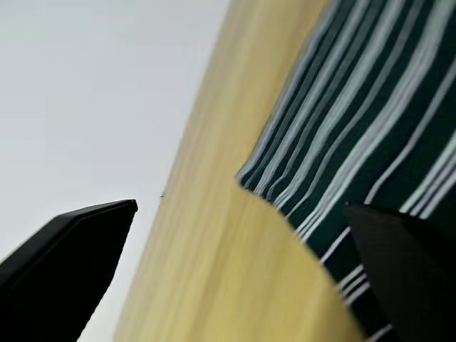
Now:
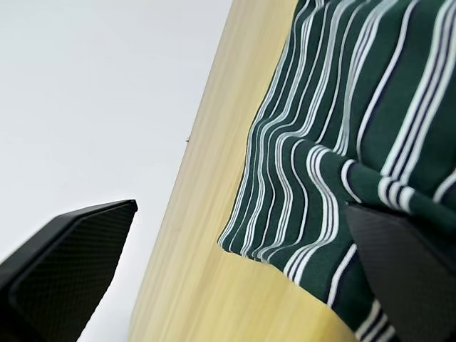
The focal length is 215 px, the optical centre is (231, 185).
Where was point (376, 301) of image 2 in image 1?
on the gripper
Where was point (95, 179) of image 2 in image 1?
hidden
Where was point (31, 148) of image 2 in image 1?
out of view
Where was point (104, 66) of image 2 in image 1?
[67, 138]
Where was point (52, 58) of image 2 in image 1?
[10, 132]
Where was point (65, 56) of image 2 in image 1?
[25, 130]
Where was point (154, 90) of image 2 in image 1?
[121, 156]
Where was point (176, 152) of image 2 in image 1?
[144, 215]
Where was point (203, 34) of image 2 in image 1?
[169, 104]
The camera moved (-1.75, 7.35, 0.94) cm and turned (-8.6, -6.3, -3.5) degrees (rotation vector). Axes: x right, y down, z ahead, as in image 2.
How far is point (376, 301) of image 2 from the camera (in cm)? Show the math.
Match in image 1: it moves with the camera, so can't triangulate
Depth by eye ≈ 8.5 cm
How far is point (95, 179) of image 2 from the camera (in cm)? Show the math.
Match in image 1: hidden, so can't triangulate
Depth by eye ≈ 59.4 cm
